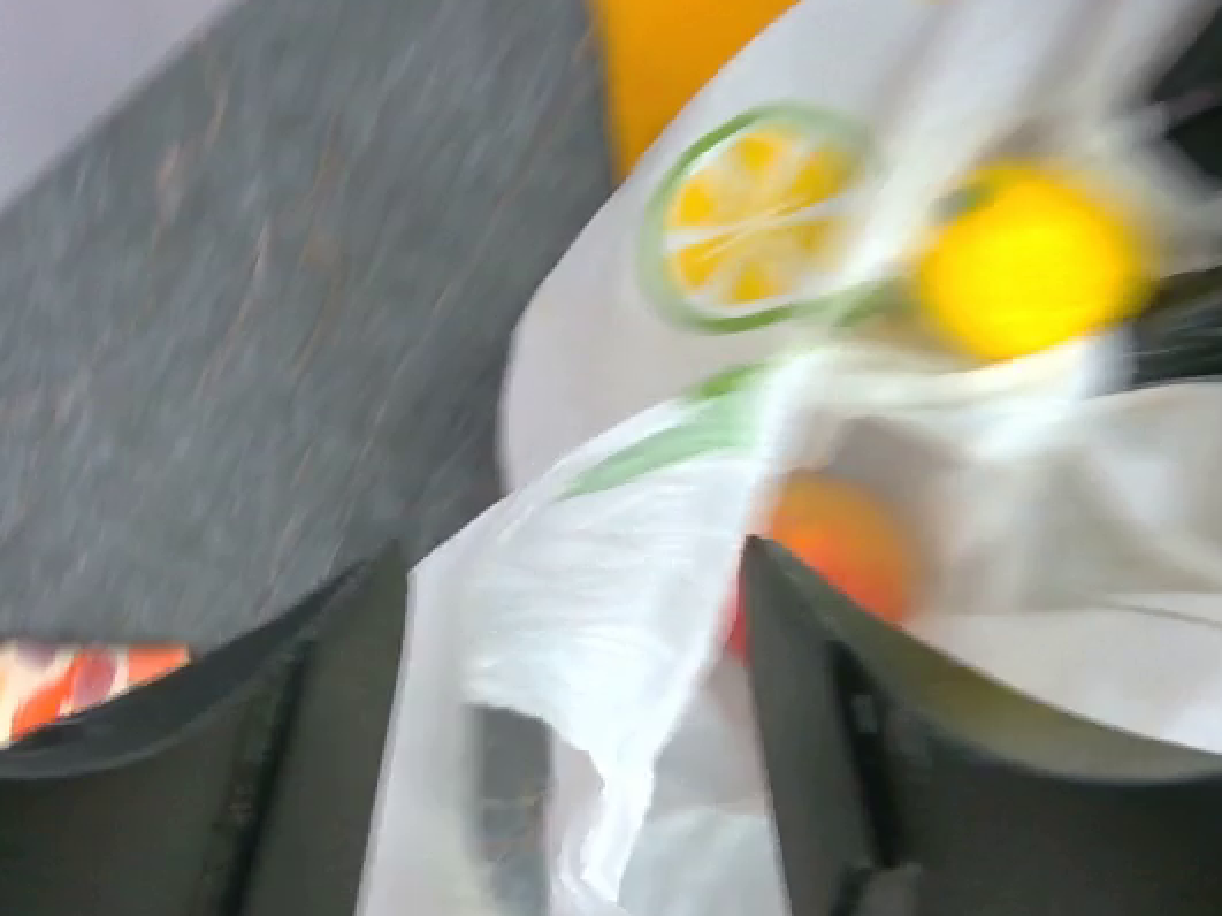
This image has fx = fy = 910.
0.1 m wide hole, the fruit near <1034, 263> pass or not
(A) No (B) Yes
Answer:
B
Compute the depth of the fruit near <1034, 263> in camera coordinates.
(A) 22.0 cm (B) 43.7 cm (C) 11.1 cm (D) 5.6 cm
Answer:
A
